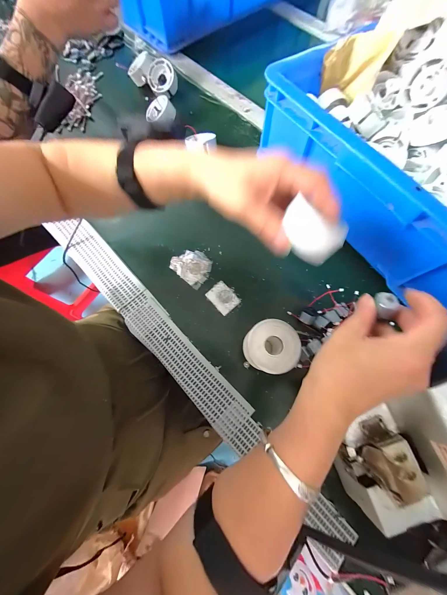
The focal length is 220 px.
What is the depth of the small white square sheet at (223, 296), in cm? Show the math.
Opposite edges: (213, 286), (233, 309)
Physical size ≈ 4.8 cm
Size in the image = √((233 − 213)² + (309 − 286)²) = 30 px
Distance from the camera = focal length × physical size / size in the image = 220 × 4.8 / 30 = 35.2 cm
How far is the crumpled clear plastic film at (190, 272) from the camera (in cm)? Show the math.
Opposite edges: (172, 257), (203, 284)
Physical size ≈ 6.6 cm
Size in the image = √((203 − 172)² + (284 − 257)²) = 41 px
Distance from the camera = focal length × physical size / size in the image = 220 × 6.6 / 41 = 35.4 cm
